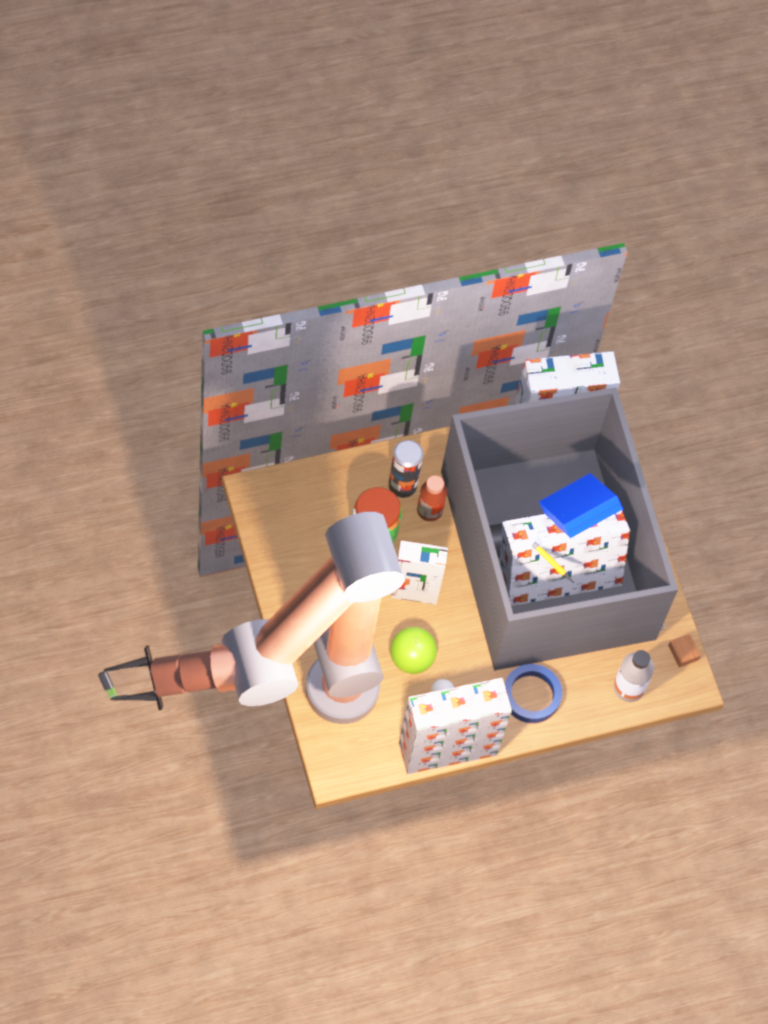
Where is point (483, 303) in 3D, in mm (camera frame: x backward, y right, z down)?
(-4526, 177, -370)

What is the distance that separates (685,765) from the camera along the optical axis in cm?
514.4

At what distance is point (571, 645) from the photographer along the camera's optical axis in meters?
4.467

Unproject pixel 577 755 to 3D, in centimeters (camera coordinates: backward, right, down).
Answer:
(-513.6, 39.0, 49.1)

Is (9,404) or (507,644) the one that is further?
(9,404)

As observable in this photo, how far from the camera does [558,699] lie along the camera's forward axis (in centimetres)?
445.1

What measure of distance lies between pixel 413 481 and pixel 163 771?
0.894 meters

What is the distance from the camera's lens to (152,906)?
493.4cm

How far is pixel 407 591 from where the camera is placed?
4504 mm

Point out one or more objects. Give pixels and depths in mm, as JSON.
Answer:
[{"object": "block", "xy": [684, 650], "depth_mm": 4511}, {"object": "bottle", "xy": [432, 499], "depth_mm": 4538}]

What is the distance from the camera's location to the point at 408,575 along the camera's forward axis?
4.444 metres

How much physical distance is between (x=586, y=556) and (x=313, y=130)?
5.466 feet

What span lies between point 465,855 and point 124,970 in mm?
703

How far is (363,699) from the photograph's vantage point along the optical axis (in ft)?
14.475

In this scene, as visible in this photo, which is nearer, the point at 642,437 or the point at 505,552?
the point at 505,552

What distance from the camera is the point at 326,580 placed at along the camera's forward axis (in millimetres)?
3950

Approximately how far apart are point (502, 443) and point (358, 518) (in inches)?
28.03

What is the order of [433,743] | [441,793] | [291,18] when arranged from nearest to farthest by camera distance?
1. [433,743]
2. [441,793]
3. [291,18]
